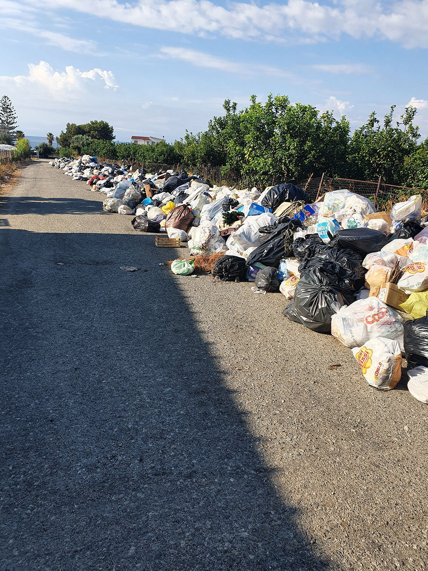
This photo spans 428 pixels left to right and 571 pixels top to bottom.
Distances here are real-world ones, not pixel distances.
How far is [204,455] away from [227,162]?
563 inches

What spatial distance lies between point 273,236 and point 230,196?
3.84 meters

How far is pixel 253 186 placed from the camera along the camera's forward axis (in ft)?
45.0

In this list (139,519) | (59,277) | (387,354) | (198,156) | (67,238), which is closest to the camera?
(139,519)

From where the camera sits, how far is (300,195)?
8.48 meters

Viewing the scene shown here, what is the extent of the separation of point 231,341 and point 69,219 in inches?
318

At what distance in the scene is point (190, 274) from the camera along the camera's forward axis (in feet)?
21.7

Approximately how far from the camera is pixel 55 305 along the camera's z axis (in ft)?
15.8

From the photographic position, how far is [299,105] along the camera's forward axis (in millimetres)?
11336

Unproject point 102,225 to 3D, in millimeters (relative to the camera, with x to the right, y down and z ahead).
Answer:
(-3071, -1652, 10250)

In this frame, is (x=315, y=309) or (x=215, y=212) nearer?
(x=315, y=309)

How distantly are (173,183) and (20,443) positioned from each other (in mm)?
11599

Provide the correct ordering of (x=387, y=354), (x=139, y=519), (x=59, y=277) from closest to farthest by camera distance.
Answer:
(x=139, y=519) → (x=387, y=354) → (x=59, y=277)

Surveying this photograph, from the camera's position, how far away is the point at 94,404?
118 inches

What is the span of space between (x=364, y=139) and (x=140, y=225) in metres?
8.13

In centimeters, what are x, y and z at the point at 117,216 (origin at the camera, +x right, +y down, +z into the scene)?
(-309, -220, 1191)

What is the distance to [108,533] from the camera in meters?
2.00

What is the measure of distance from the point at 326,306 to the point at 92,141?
5335 cm

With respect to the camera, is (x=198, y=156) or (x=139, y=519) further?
(x=198, y=156)

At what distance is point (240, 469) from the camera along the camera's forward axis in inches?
98.4

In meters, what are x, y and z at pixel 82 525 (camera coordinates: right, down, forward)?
(-0.72, 1.30, 2.03)

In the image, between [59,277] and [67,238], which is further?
[67,238]

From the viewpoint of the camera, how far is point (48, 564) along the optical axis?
1832 mm
